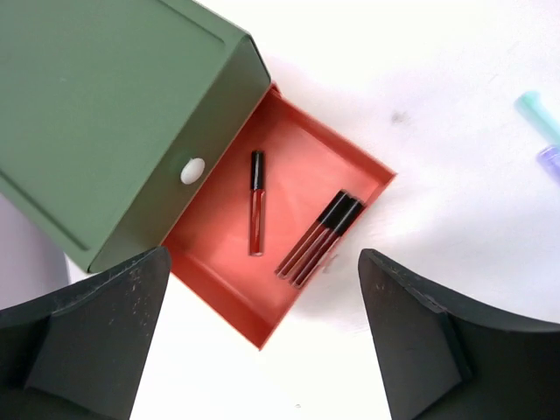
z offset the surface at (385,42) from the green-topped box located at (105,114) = 7.0 inches
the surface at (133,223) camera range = 9.1 inches
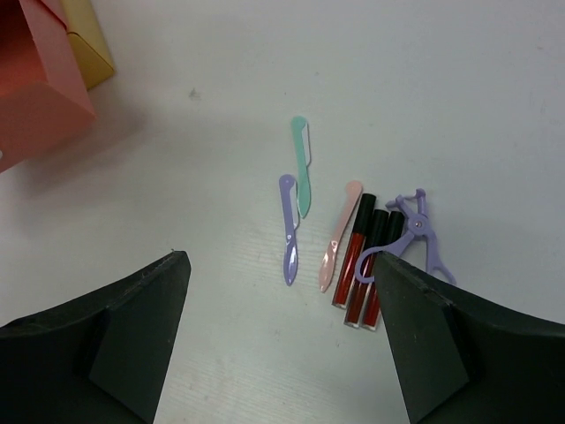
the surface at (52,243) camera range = 15.1 inches
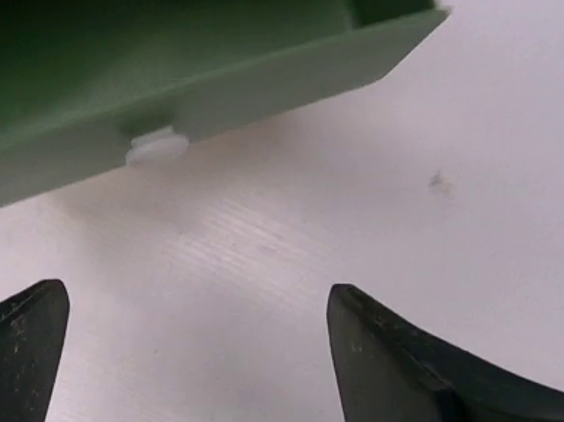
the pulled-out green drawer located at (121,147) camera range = 7.7 inches
